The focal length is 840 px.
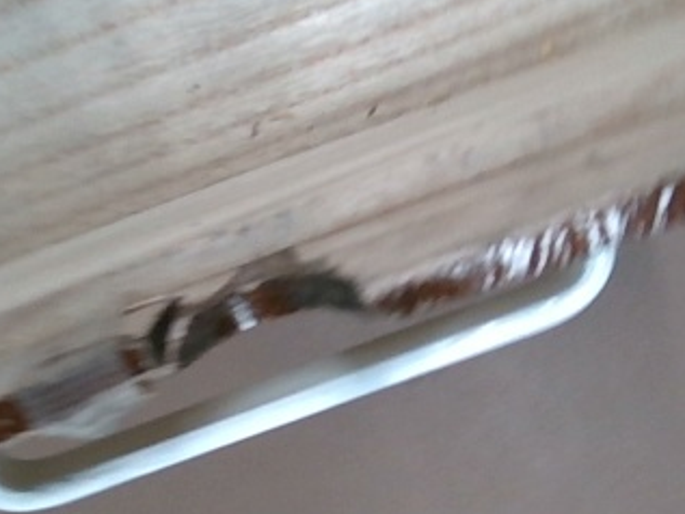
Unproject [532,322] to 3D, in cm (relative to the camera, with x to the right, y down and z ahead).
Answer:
(4.7, 1.6, 20.7)

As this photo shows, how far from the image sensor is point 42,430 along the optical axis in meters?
0.152

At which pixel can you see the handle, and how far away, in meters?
(299,402), 0.226 meters

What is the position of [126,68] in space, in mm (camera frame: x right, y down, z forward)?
(-52, -45, 204)

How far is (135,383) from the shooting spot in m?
0.155

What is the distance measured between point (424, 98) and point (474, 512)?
0.231m

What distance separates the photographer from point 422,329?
0.215 meters

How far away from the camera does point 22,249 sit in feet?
0.696

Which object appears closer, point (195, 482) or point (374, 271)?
point (374, 271)

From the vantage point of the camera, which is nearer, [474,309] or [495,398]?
[474,309]

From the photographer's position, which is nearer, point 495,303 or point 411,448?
point 495,303

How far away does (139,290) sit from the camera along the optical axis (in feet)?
0.558

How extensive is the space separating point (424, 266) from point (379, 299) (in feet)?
0.033

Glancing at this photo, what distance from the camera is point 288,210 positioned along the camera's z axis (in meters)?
0.180

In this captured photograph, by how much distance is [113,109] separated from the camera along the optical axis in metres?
0.206

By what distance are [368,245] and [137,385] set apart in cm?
5.2

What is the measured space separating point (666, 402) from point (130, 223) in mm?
269

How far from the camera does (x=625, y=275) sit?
356mm
